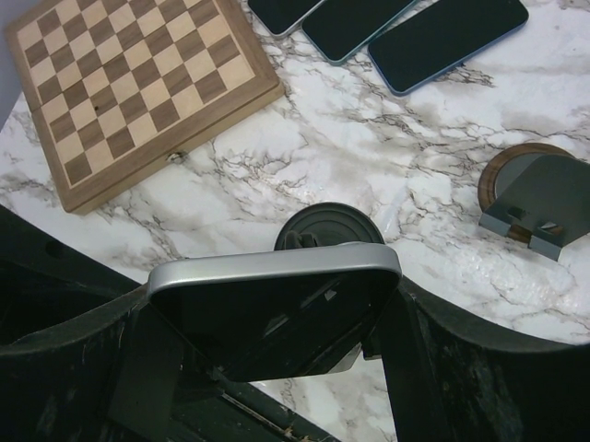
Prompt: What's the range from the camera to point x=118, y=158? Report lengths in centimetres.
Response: 41.0 centimeters

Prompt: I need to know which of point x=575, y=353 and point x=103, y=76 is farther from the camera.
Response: point x=103, y=76

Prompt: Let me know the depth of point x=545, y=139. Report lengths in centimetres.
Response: 33.8 centimeters

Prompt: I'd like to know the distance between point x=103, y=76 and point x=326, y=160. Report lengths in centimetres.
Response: 28.9 centimeters

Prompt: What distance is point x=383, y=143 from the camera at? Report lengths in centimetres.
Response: 37.1 centimeters

